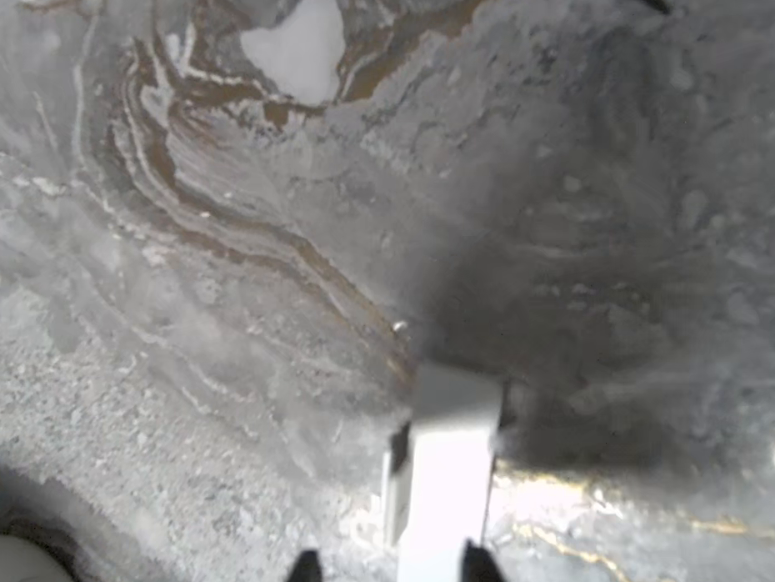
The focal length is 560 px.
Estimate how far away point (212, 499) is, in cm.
14.2
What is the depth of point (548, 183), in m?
0.095
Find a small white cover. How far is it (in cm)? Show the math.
Position in the image: (443, 468)
Edge pixels: (382, 484), (489, 502)
Span in the image = √((489 − 382)² + (502 − 484)²) = 109 px
Physical span ≈ 2.3 cm
Depth = focal length × physical span / span in the image = 560 × 2.3 / 109 = 11.8 cm
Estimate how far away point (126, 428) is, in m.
0.146
